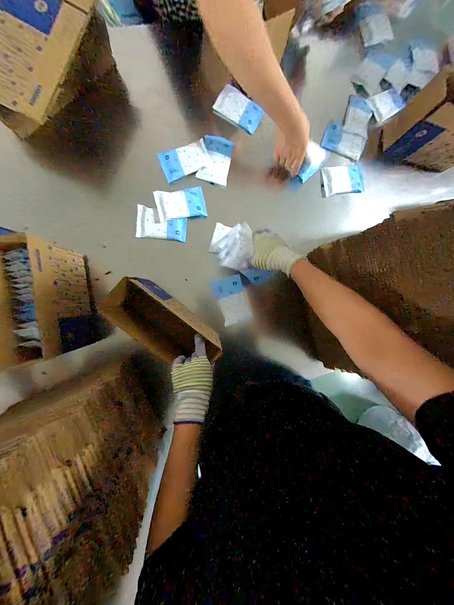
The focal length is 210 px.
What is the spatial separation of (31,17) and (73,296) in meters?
0.587

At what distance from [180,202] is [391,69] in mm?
987

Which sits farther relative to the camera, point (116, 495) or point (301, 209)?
point (301, 209)

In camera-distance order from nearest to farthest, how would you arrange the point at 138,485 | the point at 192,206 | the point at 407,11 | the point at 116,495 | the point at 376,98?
the point at 116,495 → the point at 138,485 → the point at 192,206 → the point at 376,98 → the point at 407,11

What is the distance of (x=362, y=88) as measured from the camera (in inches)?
29.66

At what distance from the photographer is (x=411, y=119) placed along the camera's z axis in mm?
684

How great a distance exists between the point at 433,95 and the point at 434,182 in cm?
32.9

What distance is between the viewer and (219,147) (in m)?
0.631

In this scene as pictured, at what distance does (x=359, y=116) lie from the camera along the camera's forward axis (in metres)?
0.733

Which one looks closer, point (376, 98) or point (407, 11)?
point (376, 98)

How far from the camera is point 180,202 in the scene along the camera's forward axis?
59.4 centimetres

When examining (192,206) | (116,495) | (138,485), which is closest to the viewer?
(116,495)

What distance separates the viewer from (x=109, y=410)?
1.185ft

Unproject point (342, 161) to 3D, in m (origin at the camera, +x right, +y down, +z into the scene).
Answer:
(0.406, -0.497, 0.731)

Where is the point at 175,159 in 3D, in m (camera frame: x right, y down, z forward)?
(-0.149, -0.417, 0.607)

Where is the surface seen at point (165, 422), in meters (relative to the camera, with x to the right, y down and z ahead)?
(-0.126, 0.246, 0.427)

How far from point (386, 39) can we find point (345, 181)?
678 mm

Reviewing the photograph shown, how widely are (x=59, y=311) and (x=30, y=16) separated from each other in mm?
618

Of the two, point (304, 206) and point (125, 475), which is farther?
point (304, 206)

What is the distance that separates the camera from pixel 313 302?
403mm

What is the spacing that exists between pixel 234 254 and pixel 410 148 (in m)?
0.794

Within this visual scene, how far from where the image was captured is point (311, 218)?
758 millimetres

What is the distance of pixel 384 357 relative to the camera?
28.9 cm
